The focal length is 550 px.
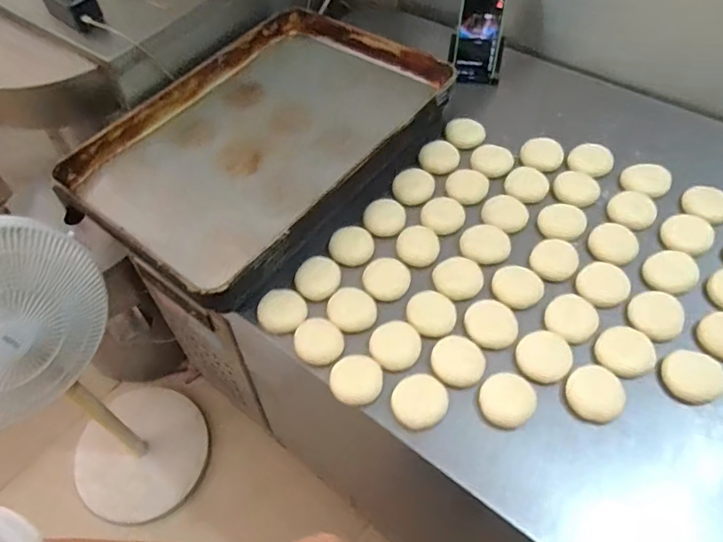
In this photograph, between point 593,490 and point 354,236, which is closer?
point 593,490

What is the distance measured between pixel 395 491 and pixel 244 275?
2.319ft

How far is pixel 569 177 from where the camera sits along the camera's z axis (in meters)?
0.90

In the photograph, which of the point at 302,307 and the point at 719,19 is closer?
the point at 302,307

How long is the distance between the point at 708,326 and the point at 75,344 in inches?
36.14

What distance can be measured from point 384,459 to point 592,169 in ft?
2.35

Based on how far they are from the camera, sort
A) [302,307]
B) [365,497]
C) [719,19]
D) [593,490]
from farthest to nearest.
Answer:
1. [365,497]
2. [719,19]
3. [302,307]
4. [593,490]

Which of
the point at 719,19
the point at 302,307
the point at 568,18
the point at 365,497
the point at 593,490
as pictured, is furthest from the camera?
the point at 365,497

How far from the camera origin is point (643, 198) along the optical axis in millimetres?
867

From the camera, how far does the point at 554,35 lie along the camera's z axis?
1.11 meters

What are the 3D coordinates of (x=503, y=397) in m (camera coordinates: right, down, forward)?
(0.172, 0.156, 0.690)

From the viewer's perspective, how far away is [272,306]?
770mm

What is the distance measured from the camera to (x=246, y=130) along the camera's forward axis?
969 mm

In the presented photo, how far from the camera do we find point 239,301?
0.74 m

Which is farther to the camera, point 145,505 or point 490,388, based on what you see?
point 145,505

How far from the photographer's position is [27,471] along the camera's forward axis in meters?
1.45

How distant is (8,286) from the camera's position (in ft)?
2.44

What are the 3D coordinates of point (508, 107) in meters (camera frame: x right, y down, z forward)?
(0.283, -0.317, 1.097)

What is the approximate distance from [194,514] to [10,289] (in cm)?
86.0

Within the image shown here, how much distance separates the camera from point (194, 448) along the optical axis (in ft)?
4.67

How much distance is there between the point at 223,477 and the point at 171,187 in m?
0.85

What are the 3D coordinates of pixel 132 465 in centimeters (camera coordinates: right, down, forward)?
(-60.3, 51.2, 139.0)

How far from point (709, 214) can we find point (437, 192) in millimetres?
392
